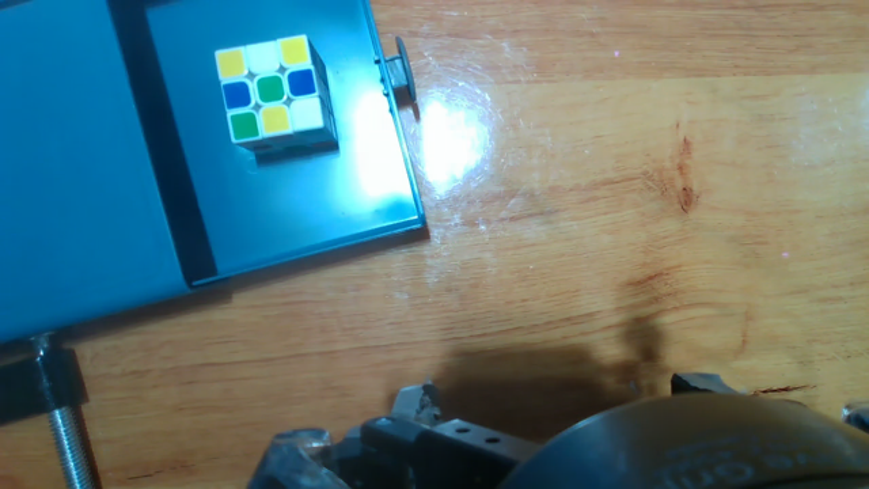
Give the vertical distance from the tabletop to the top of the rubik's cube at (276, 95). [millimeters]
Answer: 60 mm.
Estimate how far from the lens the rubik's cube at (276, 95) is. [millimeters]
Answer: 362 mm.
